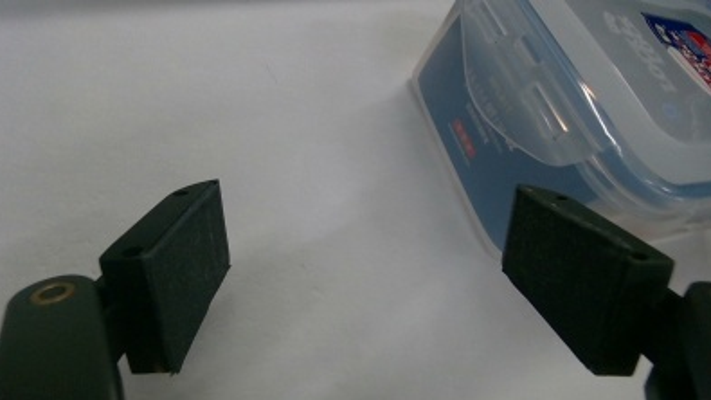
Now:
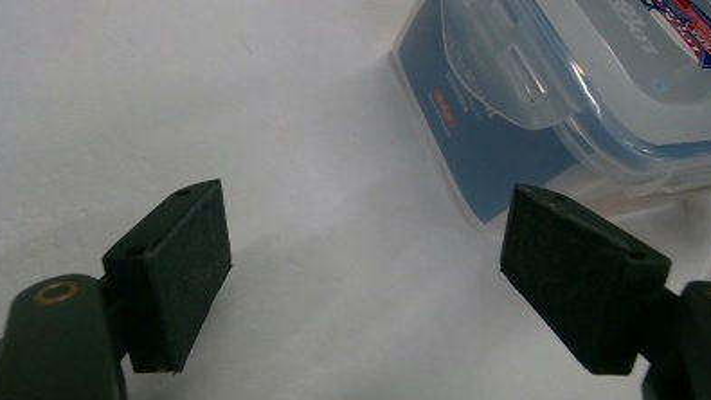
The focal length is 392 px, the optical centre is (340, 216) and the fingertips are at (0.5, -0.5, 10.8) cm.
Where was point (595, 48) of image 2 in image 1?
[615, 87]
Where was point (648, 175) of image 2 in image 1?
[669, 213]
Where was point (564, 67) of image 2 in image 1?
[585, 107]
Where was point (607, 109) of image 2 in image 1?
[628, 148]
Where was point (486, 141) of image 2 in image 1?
[505, 170]
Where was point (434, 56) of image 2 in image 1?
[455, 88]
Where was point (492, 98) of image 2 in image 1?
[512, 132]
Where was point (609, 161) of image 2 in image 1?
[629, 198]
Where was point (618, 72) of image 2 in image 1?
[638, 112]
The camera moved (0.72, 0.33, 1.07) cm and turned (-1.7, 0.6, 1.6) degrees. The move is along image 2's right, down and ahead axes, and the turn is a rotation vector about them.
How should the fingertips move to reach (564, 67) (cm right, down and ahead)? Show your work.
Match in image 1: (585, 107)
Lens distortion: small
Corrected for the turn = (585, 107) rotated by (1.7, -0.6, -1.6) degrees = (578, 88)
Shift in y = 88 - 67 = 21 px
Pixels from centre = 88 - 216 = -128 px
Depth = (focal length * move down - pixels from centre * move ahead) / shift = (392 * 0.33 - (-128) * 1.07) / 21 = (129.36 - (-136.96)) / 21 = 266.32 / 21 = 12.7 cm
Right of the camera = (x - centre x) * depth / focal length = (564 - 340) * 12.7 / 392 = 7.3 cm
Down from the camera = (y - centre y) * depth / focal length = (67 - 216) * 12.7 / 392 = -4.8 cm
From the fingertips = (right, down, depth) - fingertips = (7.3, -4.8, 12.7) - (0.5, -0.5, 10.8) = (6.8, -4.3, 1.9) cm
Between the fingers? no
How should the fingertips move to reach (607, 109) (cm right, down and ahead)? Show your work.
Match in image 1: (628, 148)
Lens distortion: small
Corrected for the turn = (628, 148) rotated by (1.7, -0.6, -1.6) degrees = (621, 129)
Shift in y = 129 - 109 = 20 px
Pixels from centre = 129 - 216 = -87 px
Depth = (focal length * move down - pixels from centre * move ahead) / shift = (392 * 0.33 - (-87) * 1.07) / 20 = (129.36 - (-93.09)) / 20 = 222.45 / 20 = 11.1 cm
Right of the camera = (x - centre x) * depth / focal length = (607 - 340) * 11.1 / 392 = 7.6 cm
Down from the camera = (y - centre y) * depth / focal length = (109 - 216) * 11.1 / 392 = -3.0 cm
From the fingertips = (right, down, depth) - fingertips = (7.6, -3.0, 11.1) - (0.5, -0.5, 10.8) = (7.1, -2.5, 0.3) cm
Between the fingers? no
